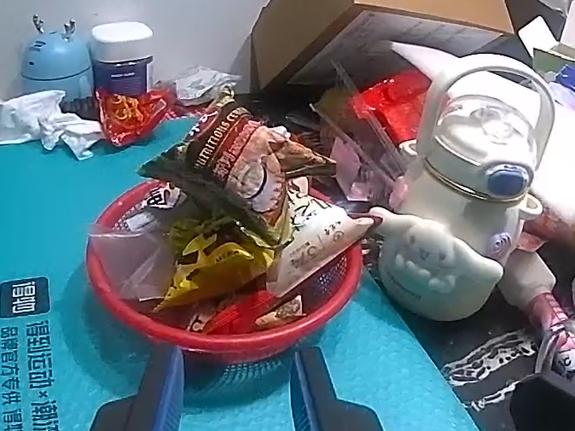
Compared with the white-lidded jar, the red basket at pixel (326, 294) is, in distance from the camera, closer.
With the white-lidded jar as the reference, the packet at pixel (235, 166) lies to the right in the picture.
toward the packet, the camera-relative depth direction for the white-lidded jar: closer
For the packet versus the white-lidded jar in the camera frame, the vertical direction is down.
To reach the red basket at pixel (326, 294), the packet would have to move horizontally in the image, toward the right.
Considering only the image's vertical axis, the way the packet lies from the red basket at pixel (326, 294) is up.
